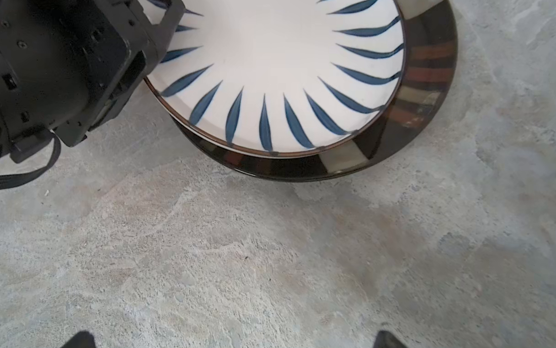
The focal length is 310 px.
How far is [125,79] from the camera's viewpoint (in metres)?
0.151

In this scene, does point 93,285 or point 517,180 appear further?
point 517,180

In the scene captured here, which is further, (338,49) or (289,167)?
(338,49)

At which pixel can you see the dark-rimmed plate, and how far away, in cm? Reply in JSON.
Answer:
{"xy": [425, 57], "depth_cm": 24.3}

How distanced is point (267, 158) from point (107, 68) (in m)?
0.114

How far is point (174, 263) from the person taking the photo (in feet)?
0.701

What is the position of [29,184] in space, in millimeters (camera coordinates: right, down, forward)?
(-210, 8, 228)

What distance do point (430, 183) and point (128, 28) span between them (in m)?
0.212

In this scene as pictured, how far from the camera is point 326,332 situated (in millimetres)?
205

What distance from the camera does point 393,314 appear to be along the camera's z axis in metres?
0.210

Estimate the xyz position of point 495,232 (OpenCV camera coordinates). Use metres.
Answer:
(0.137, 0.035, 0.228)

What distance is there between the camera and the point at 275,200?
0.754 ft

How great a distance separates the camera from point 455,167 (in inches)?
9.48

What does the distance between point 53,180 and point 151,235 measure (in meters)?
0.100

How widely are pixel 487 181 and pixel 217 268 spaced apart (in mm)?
193

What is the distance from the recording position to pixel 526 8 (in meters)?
0.282

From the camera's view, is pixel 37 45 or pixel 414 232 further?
pixel 414 232

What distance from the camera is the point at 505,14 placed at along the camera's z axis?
0.280 metres
